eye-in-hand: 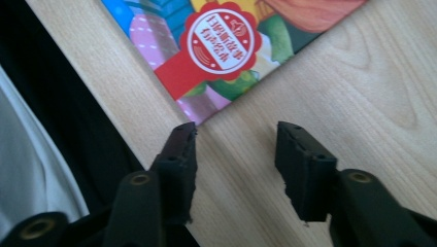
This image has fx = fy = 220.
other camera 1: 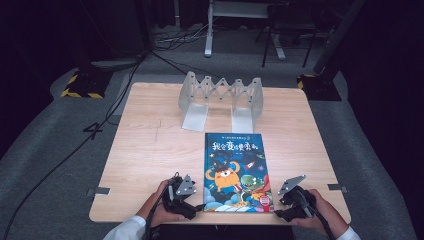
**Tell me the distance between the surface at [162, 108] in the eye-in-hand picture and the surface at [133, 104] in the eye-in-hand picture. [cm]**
~1.5 cm

